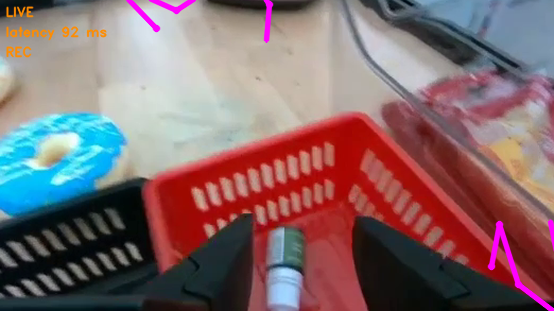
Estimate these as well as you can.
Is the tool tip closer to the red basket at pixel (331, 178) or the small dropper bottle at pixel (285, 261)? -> The small dropper bottle.
